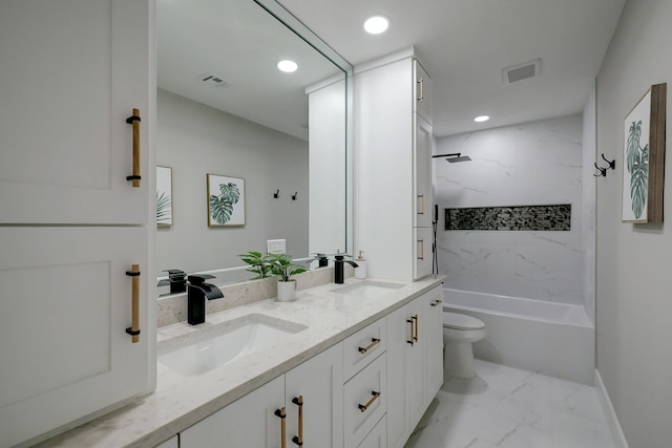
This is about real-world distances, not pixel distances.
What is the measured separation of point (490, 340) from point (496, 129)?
2.49 meters

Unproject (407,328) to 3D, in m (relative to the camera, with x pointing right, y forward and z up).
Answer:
(0.40, 1.66, -0.59)

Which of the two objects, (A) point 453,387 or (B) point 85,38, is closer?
(B) point 85,38

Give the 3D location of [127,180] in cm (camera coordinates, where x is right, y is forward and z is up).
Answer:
(-46, 66, 10)

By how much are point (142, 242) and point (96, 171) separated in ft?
0.58

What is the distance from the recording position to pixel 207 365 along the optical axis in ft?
3.65

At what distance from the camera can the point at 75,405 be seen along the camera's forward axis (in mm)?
570

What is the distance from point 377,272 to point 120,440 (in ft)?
5.78

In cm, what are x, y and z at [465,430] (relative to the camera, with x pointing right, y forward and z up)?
(84, 192, -134)

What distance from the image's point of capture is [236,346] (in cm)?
123

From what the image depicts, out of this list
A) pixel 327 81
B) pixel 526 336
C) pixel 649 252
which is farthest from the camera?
pixel 526 336

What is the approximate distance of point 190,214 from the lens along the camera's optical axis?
1316 mm

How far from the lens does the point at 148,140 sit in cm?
70

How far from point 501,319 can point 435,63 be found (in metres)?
2.39

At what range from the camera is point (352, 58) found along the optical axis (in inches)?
84.3

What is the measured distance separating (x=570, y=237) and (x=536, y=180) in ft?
2.38

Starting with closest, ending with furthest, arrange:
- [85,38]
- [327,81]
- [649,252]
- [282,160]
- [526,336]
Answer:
[85,38] → [649,252] → [282,160] → [327,81] → [526,336]

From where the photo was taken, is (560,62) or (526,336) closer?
(560,62)

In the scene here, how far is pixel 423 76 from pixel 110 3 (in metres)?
1.97

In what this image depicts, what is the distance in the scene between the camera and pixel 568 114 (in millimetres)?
3236

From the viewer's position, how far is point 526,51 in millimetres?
2027

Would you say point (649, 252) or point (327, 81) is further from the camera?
point (327, 81)

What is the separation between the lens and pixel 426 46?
1.97 m
